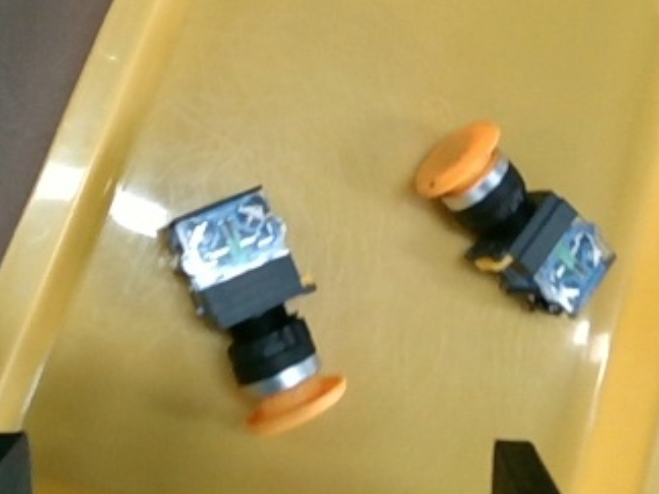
i need the depth for the surface at (125, 379) 276 mm
From the camera's point of view, is the surface at (511, 423) more than 200 mm away? (yes/no) yes
Which is at a greater distance from the camera, the surface at (454, 249) or the surface at (241, 356)? the surface at (454, 249)
I want to know how far the surface at (424, 303) is from the camera. 316 mm
The surface at (125, 379) is how far from the surface at (153, 120)? 91 mm
How far is the surface at (424, 303) away from the surface at (454, 249)? 26 mm
